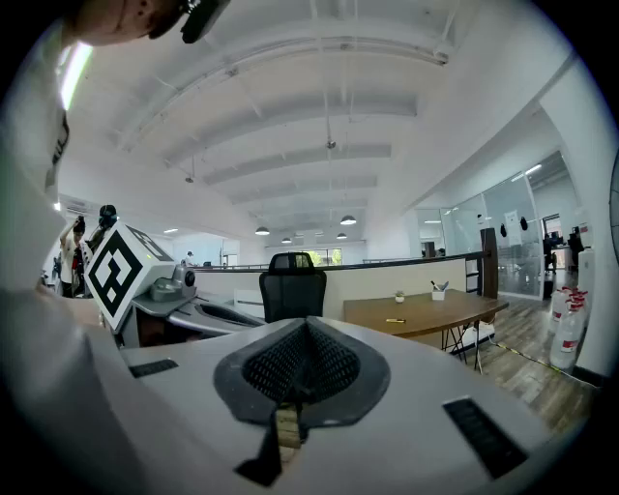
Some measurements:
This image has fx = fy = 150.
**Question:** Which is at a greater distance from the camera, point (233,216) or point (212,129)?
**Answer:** point (233,216)

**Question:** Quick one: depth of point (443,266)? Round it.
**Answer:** approximately 1.0 meters

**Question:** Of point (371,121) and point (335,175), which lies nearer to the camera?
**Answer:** point (371,121)

